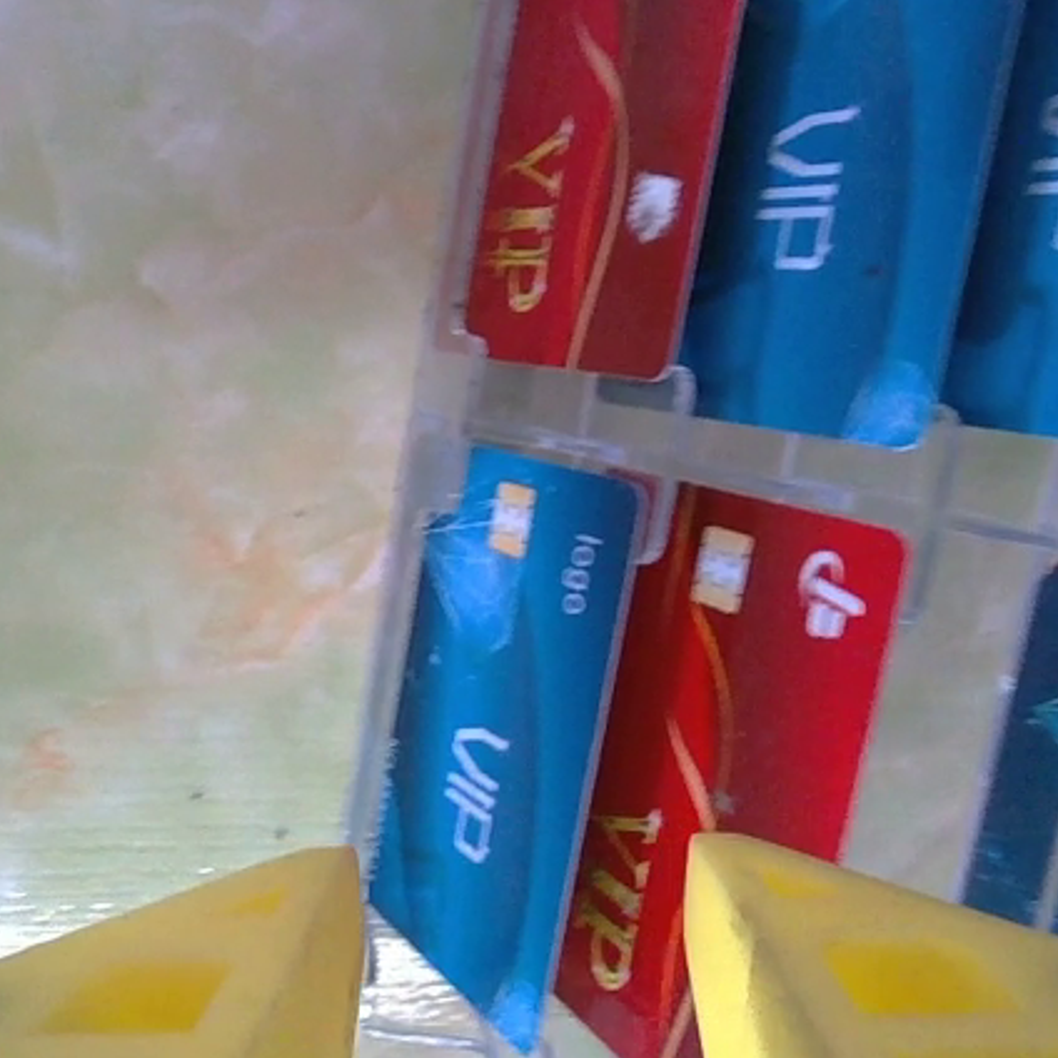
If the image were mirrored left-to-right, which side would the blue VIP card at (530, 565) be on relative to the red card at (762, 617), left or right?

right

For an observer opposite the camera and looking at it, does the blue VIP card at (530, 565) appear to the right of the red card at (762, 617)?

yes

